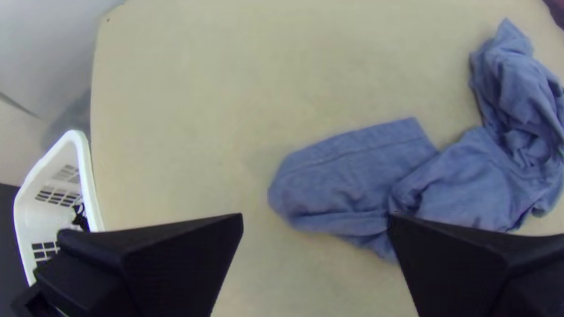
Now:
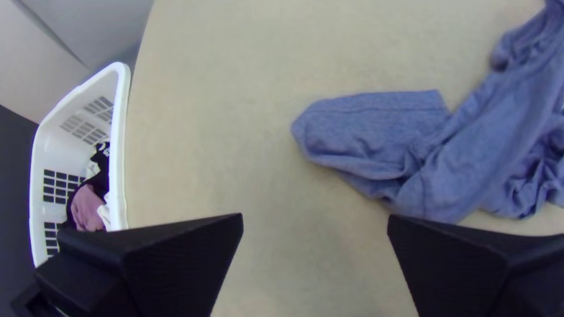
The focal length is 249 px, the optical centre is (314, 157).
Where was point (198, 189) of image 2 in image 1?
hidden
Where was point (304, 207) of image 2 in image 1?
[296, 265]
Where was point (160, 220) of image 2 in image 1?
hidden
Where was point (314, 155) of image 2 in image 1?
[296, 221]
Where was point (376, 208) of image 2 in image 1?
[366, 253]
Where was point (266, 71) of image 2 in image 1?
[227, 125]
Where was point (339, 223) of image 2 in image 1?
[333, 273]
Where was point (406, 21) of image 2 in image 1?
[371, 36]
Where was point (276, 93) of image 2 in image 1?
[242, 149]
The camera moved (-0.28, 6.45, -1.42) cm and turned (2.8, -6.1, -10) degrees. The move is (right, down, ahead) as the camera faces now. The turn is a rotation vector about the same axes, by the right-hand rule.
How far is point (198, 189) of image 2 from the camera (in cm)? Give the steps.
Same point in image 1: hidden, so can't triangulate
Depth by eye ≈ 24.1 cm
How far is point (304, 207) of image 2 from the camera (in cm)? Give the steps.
Same point in image 1: (296, 265)
Lens distortion: too large to triangulate
Depth by eye ≈ 23.2 cm
